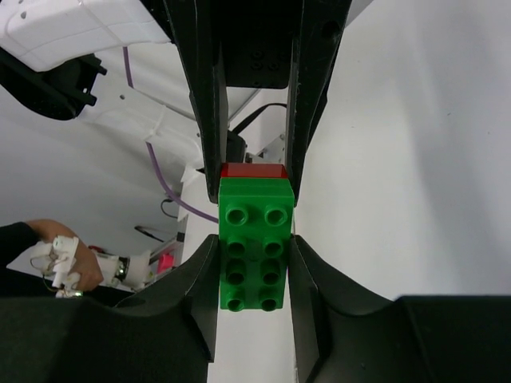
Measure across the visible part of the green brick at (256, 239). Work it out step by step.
True size: about 6.2 cm
Opposite edges: (256, 178), (256, 308)
Apparent size = 308 - 178 = 130 px
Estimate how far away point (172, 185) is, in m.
1.419
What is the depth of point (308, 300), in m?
0.090
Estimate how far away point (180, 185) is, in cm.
141.1
